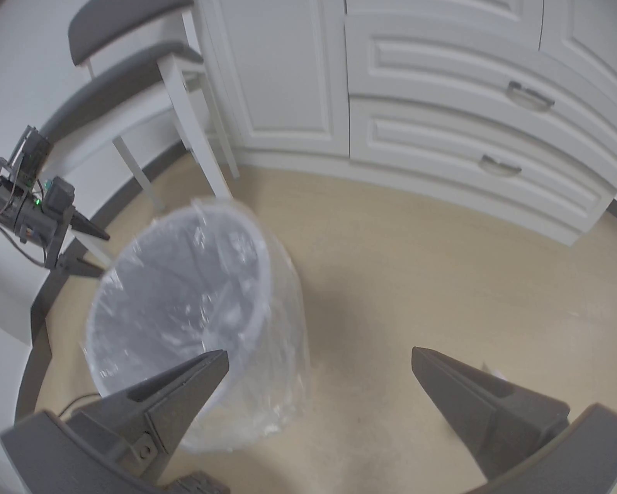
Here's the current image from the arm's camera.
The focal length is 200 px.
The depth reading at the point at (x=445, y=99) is 0.31 m.
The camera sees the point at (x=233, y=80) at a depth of 0.48 m.
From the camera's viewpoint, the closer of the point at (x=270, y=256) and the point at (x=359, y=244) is the point at (x=270, y=256).
